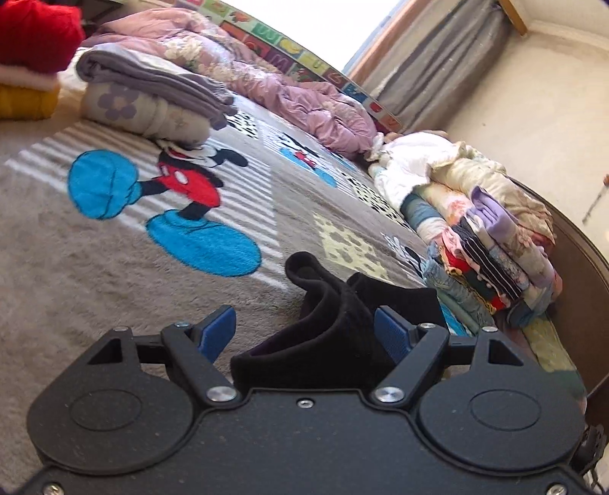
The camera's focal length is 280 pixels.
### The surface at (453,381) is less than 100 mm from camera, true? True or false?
True.

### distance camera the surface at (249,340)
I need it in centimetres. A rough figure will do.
20 cm.

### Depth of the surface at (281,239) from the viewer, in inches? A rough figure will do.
14 in.

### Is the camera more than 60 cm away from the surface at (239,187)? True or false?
False.

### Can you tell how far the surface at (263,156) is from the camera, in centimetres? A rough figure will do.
58 cm.

